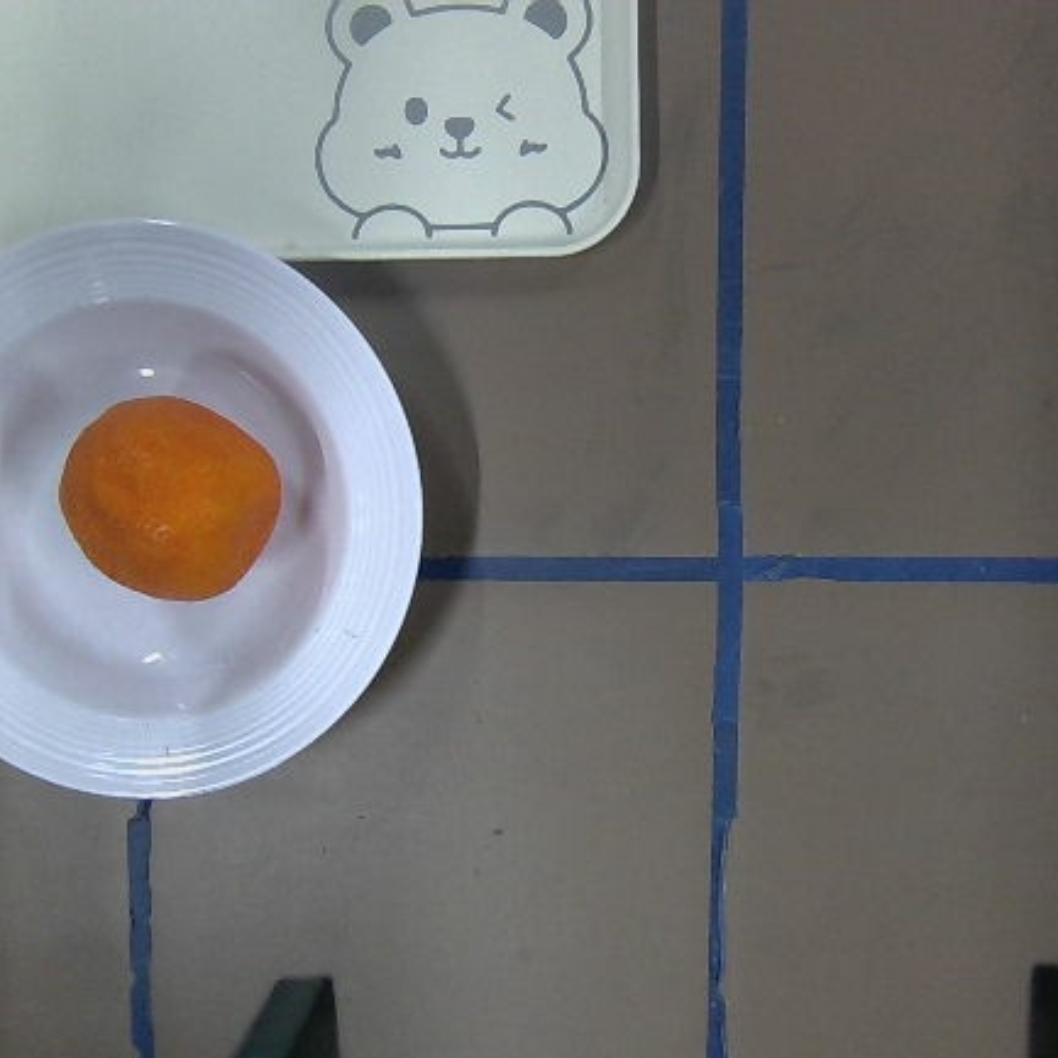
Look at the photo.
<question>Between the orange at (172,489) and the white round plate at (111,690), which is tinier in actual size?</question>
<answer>the orange</answer>
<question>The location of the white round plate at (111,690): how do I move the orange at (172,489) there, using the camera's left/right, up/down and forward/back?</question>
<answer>0.046 metres left / 0.076 metres down / 0.057 metres forward</answer>
